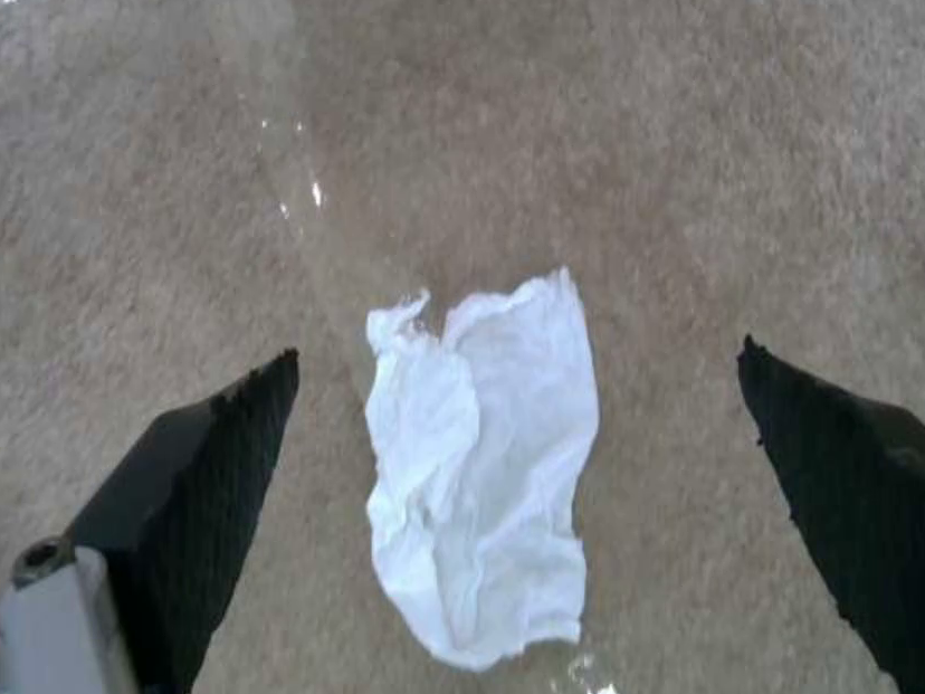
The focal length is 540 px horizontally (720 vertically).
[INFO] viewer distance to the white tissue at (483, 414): 7.9in.
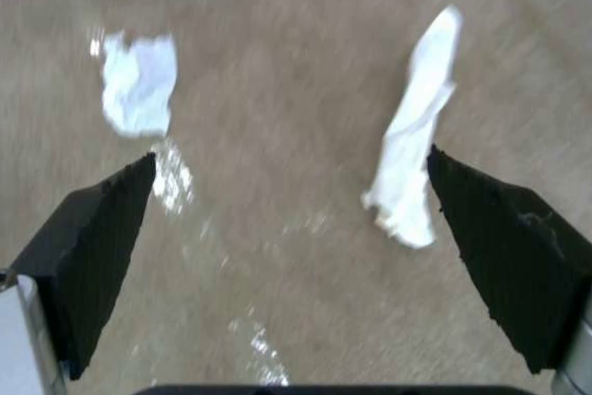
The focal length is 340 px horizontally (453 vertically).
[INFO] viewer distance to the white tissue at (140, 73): 16.2in.
